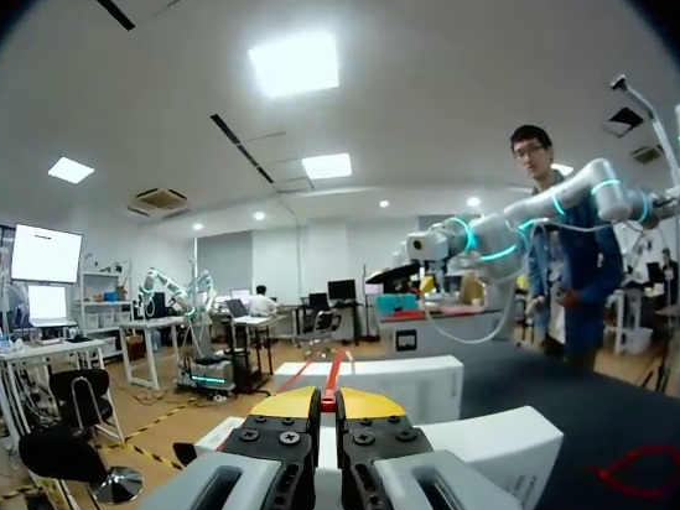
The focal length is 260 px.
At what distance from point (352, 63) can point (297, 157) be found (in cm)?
161.3

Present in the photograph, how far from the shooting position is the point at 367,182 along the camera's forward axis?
4016 mm

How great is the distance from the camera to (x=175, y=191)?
329.7 cm

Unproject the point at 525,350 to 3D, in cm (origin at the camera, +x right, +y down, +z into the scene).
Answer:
(58.7, 28.5, 63.0)

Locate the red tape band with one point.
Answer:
(331,379)

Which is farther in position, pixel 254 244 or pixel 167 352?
pixel 254 244

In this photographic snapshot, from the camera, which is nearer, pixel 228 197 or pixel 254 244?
pixel 228 197

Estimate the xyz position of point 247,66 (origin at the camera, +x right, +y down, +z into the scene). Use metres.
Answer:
(-0.672, -1.441, 1.504)

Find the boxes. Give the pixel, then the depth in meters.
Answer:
(425,386), 0.323 meters

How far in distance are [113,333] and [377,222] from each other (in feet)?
18.423

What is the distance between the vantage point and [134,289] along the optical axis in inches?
152.27

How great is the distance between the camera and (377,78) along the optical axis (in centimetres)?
181.0

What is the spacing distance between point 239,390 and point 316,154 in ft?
9.246

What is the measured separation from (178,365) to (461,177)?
5.046 m

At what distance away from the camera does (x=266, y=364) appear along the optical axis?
330.2cm

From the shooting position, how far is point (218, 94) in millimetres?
1737

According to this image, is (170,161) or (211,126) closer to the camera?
(211,126)

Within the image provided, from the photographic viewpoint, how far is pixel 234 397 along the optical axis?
2136 millimetres

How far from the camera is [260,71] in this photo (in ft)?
5.078
